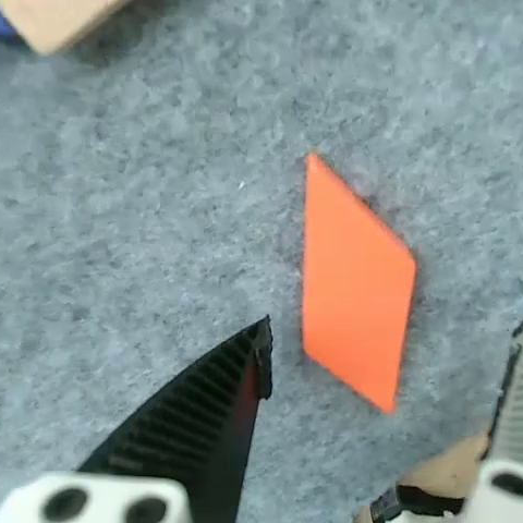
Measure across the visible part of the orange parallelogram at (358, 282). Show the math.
Actual size ≈ 2.5 cm
Edges: (303, 281), (413, 284)
Apparent size = √((413 - 303)² + (284 - 281)²) = 110 px
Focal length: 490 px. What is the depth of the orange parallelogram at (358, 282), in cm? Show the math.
Depth = focal length · actual size / apparent size = 490 · 2.5 / 110 = 11.1 cm
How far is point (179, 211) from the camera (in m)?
0.111
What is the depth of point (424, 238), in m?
0.118
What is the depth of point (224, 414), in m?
0.096
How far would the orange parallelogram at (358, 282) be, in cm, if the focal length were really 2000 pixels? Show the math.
Depth = focal length · actual size / apparent size = 2000 · 2.5 / 110 = 45.5 cm
